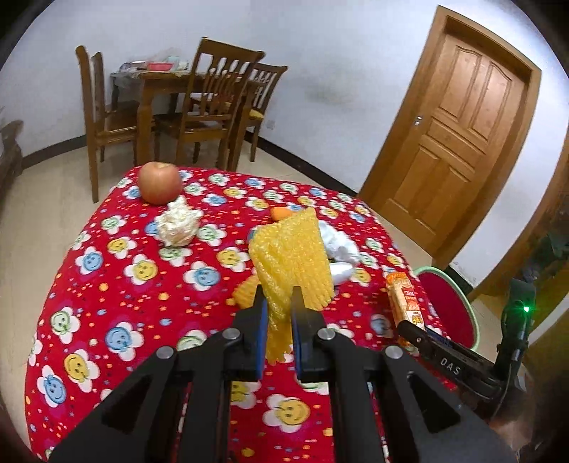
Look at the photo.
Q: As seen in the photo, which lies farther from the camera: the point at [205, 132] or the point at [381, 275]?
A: the point at [205, 132]
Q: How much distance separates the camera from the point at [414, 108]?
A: 49.2 in
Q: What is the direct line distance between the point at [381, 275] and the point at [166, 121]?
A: 52.1 in
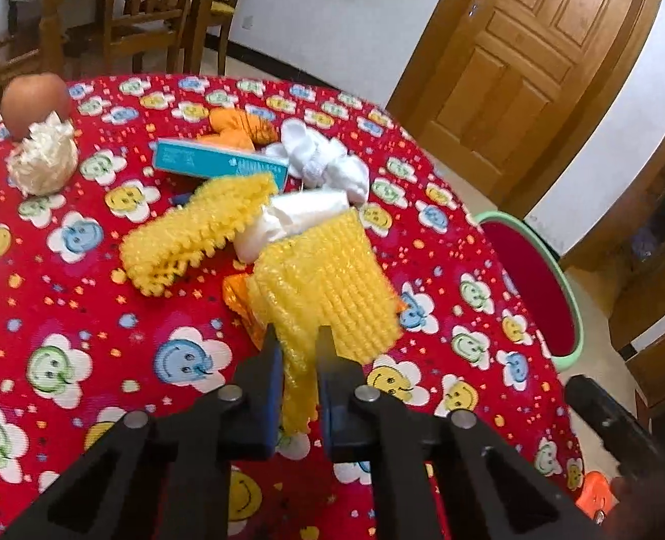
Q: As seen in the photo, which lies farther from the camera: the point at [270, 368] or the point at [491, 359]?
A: the point at [491, 359]
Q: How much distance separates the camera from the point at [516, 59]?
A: 46.0 in
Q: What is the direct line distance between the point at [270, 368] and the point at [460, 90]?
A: 73.5 in
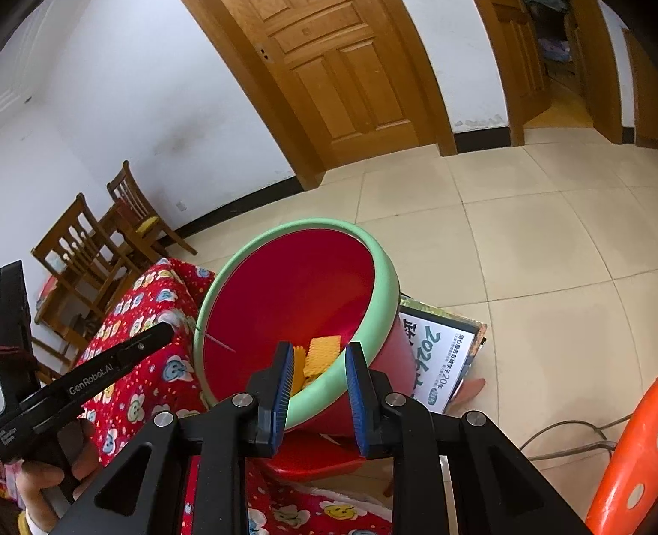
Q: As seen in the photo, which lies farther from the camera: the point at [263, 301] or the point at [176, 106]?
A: the point at [176, 106]
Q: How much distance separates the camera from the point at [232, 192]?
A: 71.6 in
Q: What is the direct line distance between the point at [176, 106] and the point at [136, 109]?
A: 16.6 in
